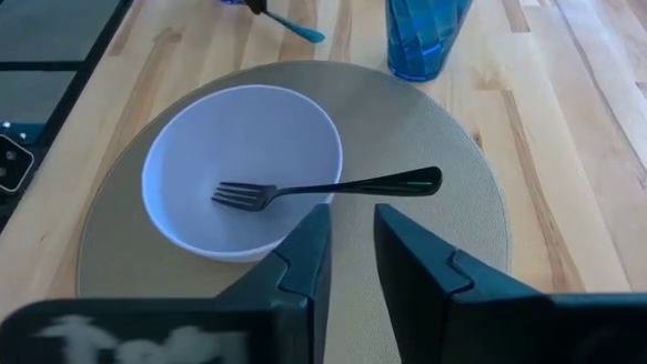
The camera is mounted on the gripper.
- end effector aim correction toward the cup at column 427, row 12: right by 3 inches / up by 3 inches
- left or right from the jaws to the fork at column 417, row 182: right
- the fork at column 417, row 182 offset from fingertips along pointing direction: 4 inches
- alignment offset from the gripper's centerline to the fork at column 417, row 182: right by 2 inches / down by 1 inch
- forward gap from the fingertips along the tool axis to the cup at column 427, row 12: 10 inches
